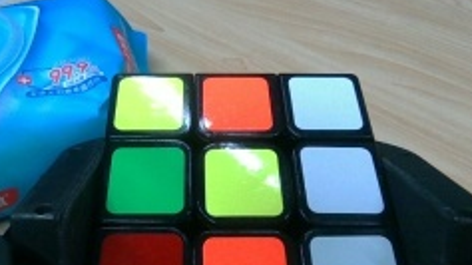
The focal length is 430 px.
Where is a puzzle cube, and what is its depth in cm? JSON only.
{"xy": [245, 202], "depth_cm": 9.0}
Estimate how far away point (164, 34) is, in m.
0.347
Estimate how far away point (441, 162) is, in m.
0.239
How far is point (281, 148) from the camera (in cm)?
9.7
